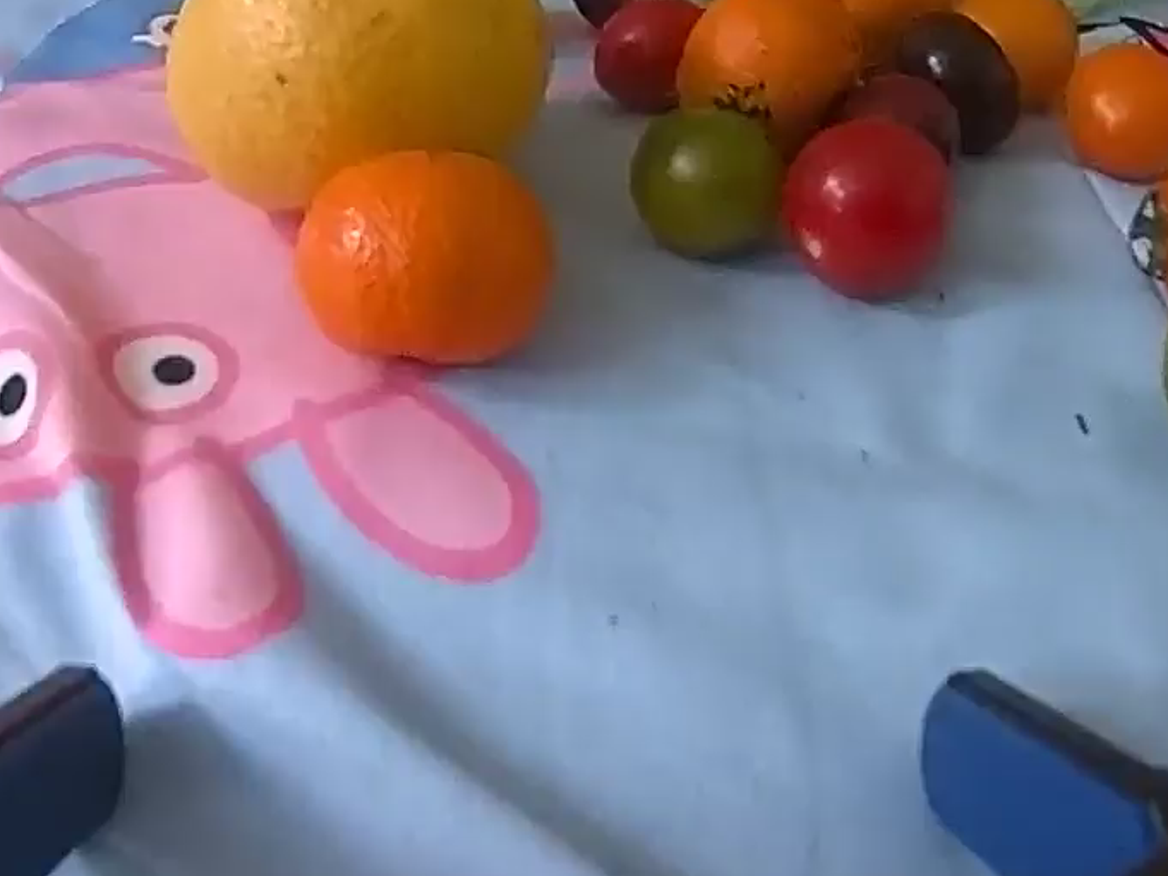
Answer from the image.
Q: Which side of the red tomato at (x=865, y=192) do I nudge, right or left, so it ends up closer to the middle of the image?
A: right
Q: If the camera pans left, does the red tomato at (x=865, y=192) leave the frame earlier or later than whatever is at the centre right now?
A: earlier
